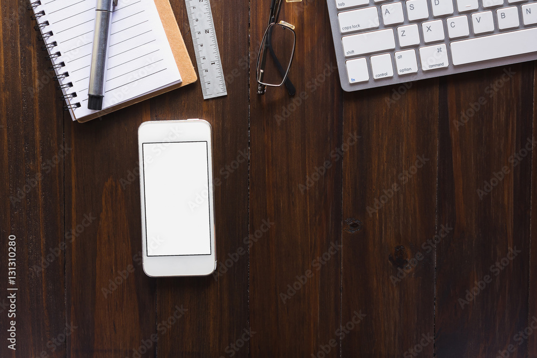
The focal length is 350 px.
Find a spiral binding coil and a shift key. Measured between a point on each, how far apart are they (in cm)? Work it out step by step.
Spiral binding coil: pixel (52, 55), depth ~ 28.4 cm
Shift key: pixel (368, 42), depth ~ 28.1 cm
Offset in the image plane ~ 25.3 cm
Depth offset = 28.4 - 28.1 = 0.3 cm
Straight-line distance = sqrt(offset in the image plane**2 + depth offset**2) = sqrt(25.3**2 + 0.3**2) = 25.3 cm
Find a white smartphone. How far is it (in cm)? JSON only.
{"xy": [176, 197], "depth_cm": 28.5}
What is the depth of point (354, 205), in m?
0.30
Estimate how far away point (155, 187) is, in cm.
28.4
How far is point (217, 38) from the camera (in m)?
0.29
